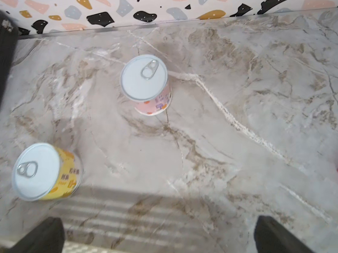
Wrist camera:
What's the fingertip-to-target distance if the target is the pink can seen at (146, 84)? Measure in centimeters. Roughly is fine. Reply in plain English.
Straight-line range from the fingertips to the pink can seen at (146, 84): 23 centimeters.
